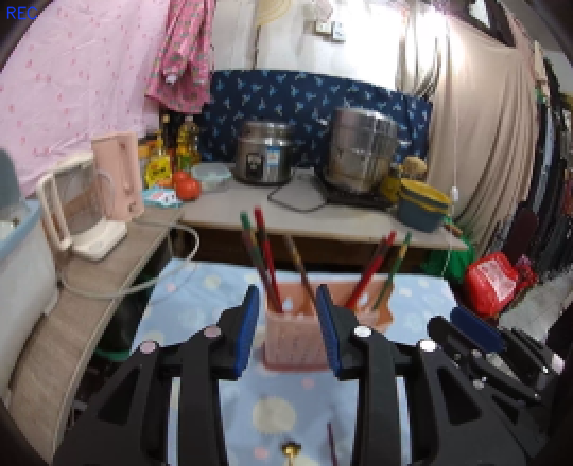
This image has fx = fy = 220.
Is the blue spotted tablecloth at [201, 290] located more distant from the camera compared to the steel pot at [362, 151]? no
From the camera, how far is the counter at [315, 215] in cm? approximately 72 cm
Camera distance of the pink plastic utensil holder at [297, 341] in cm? approximately 25 cm
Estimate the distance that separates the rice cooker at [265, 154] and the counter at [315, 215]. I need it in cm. approximately 31 cm
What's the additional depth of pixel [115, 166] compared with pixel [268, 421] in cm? approximately 18 cm
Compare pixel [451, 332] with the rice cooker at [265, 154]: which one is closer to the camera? pixel [451, 332]
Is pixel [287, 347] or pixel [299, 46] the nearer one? pixel [287, 347]
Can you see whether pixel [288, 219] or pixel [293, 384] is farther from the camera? pixel [288, 219]
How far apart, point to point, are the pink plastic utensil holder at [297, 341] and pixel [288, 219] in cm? approximately 45 cm
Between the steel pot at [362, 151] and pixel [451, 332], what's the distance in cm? approximately 71 cm
